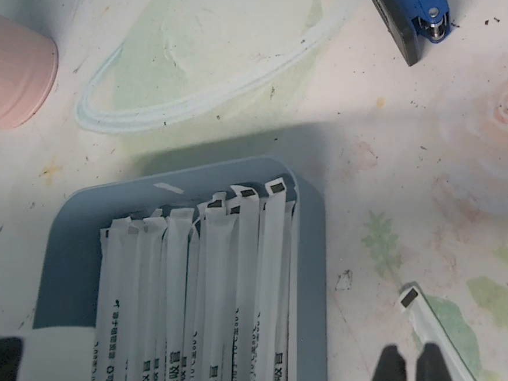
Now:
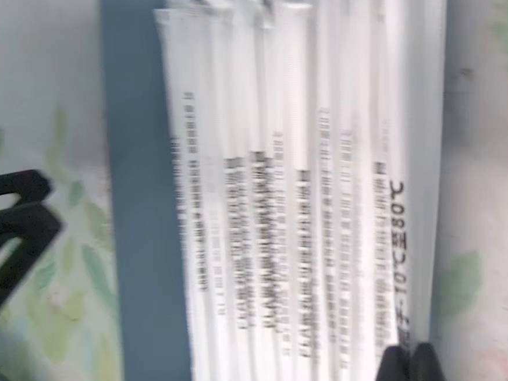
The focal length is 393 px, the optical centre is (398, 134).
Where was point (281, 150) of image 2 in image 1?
[196, 349]
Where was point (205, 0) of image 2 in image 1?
[146, 221]
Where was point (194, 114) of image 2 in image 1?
[118, 320]
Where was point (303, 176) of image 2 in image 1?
[214, 372]
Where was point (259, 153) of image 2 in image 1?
[177, 354]
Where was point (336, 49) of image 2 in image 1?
[250, 259]
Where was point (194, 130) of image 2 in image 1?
[117, 336]
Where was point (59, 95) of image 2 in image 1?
out of view
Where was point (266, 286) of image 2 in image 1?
out of view
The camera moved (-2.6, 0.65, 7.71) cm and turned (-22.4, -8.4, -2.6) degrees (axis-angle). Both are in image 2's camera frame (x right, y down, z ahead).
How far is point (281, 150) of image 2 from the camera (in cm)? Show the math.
Match in image 1: (196, 349)
Lens distortion: small, but non-square pixels can throw off triangulation
Depth ≈ 20.8 cm
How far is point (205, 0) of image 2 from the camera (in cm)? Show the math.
Match in image 1: (146, 221)
Lens distortion: small, but non-square pixels can throw off triangulation
Depth ≈ 21.8 cm
